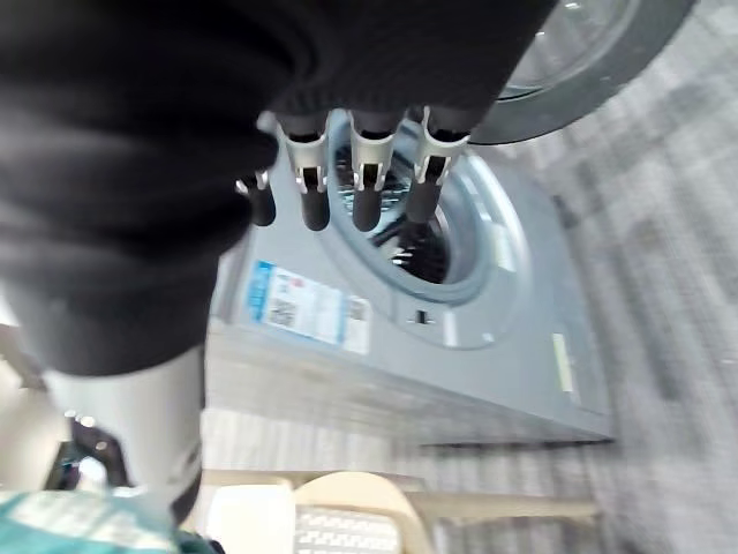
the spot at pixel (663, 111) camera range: 90 cm.
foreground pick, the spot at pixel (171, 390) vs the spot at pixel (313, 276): The spot at pixel (171, 390).
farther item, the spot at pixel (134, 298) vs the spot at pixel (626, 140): The spot at pixel (626, 140).
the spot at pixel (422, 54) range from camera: 7 cm.
